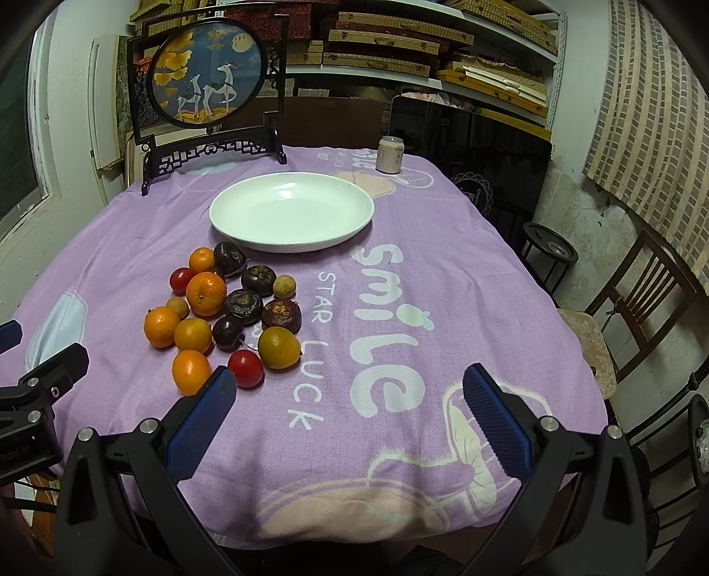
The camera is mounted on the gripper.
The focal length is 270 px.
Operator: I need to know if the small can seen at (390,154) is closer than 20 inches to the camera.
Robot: No
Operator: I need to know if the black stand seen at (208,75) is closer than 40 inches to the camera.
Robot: Yes
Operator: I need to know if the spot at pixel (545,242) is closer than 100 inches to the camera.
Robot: Yes
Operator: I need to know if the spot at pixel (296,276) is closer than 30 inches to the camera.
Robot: Yes
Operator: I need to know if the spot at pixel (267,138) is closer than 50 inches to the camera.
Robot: Yes
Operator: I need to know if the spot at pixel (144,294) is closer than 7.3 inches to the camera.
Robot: No
